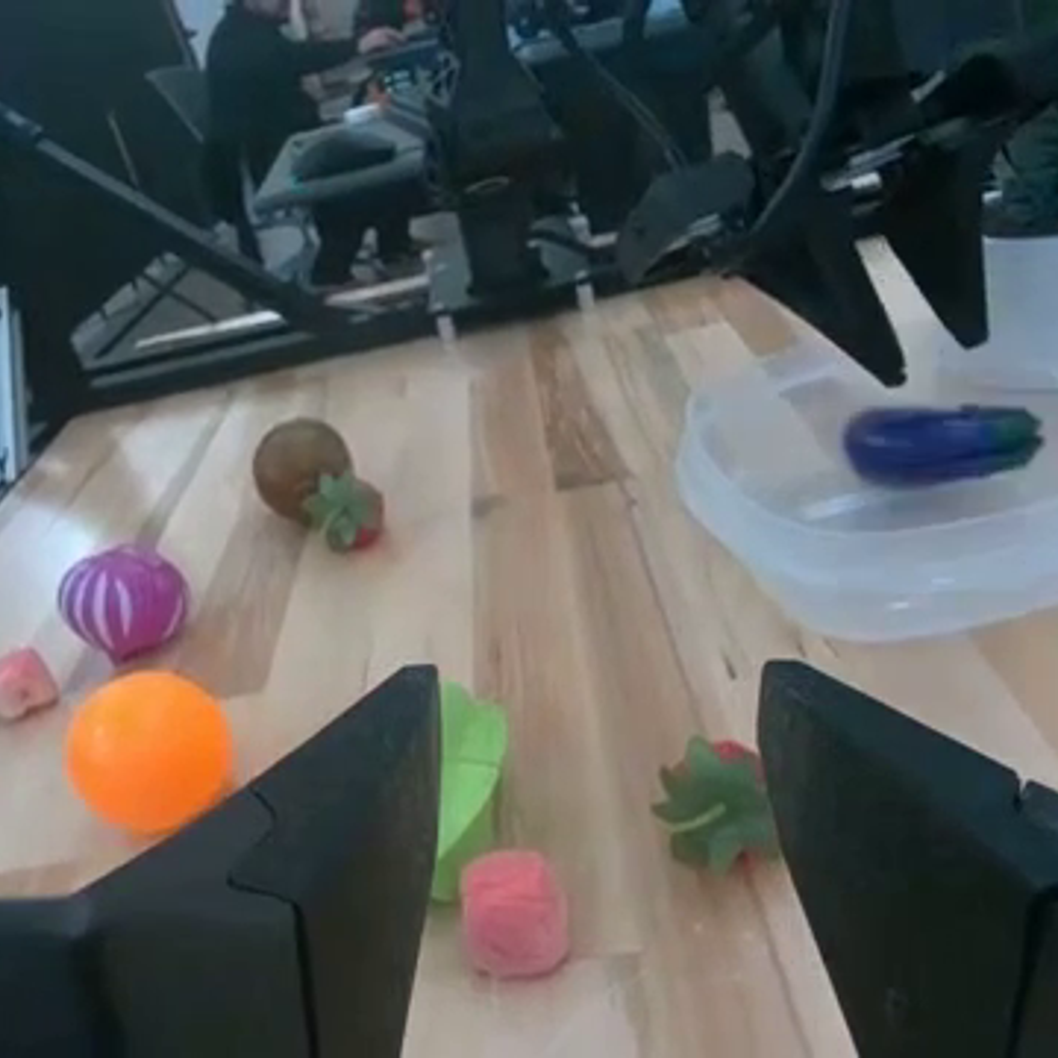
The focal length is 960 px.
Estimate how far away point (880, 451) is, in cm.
40.6
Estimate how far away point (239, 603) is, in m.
0.452
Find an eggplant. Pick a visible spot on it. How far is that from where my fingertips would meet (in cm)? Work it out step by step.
Where the fingertips would meet: at (605, 699), depth ≈ 10.9 cm
Eggplant: at (941, 442), depth ≈ 39.2 cm
Forward = object depth - fingertip depth = 39.2 - 10.9 = 28.3 cm
Right of the fingertips ≈ 16.6 cm
Down from the fingertips ≈ -5.7 cm
Straight-line distance = sqrt(forward^2 + right^2 + down^2) = sqrt(28.3^2 + 16.6^2 + (-5.7)^2) = 33.3 cm
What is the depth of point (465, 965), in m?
0.260
